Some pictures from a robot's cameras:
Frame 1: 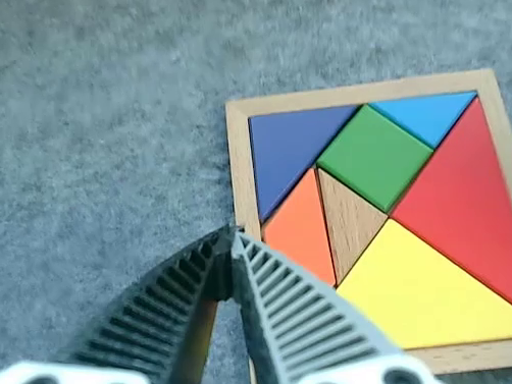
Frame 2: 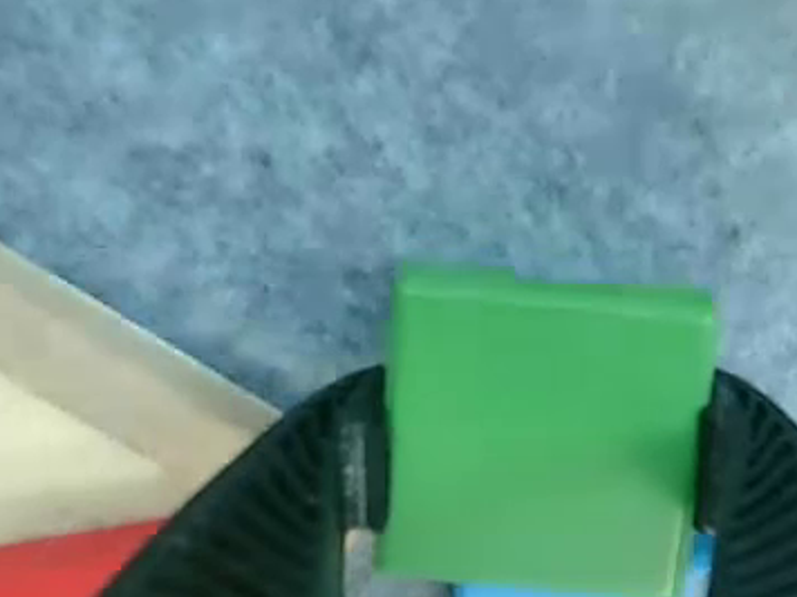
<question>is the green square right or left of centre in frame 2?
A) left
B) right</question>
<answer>B</answer>
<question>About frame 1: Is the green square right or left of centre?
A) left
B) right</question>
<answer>B</answer>
